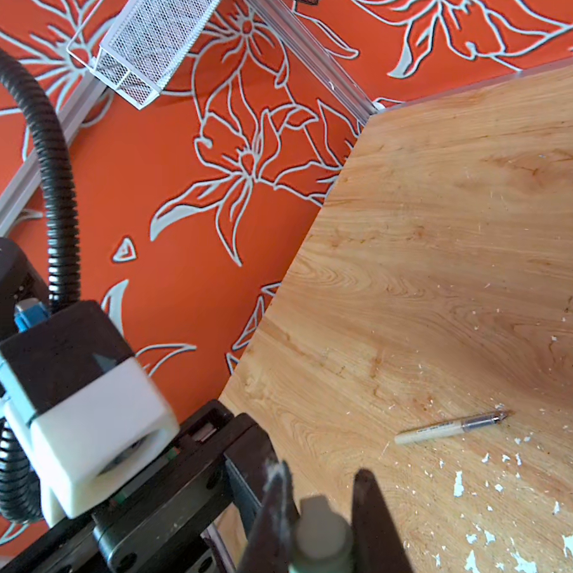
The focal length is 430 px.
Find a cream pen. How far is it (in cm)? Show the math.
Position in the image: (447, 428)
Edge pixels: (394, 440), (511, 413)
Apparent size = sqrt((511 - 394)**2 + (440 - 413)**2) = 120 px
True size ~ 12.1 cm
Depth = focal length * true size / apparent size = 430 * 12.1 / 120 = 43.4 cm
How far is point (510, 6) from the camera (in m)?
0.56
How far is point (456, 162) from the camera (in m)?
0.61
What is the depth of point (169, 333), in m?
0.75
